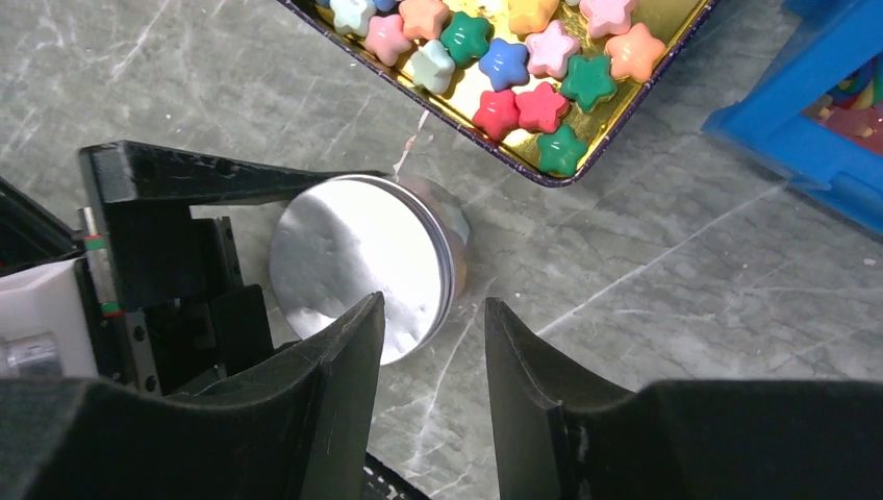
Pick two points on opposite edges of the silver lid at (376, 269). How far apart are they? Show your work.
Physical size ≈ 8.4 cm
Edge pixels: (273, 236), (452, 294)
Apparent size = √((452 − 273)² + (294 − 236)²) = 188 px
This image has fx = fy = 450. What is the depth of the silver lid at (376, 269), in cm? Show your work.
Depth = focal length × physical size / apparent size = 450 × 8.4 / 188 = 20.1 cm
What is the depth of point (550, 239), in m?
0.234
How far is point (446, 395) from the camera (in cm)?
26.9
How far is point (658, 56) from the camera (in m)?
0.191
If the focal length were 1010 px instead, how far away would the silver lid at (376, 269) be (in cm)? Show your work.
Depth = focal length × physical size / apparent size = 1010 × 8.4 / 188 = 45.1 cm
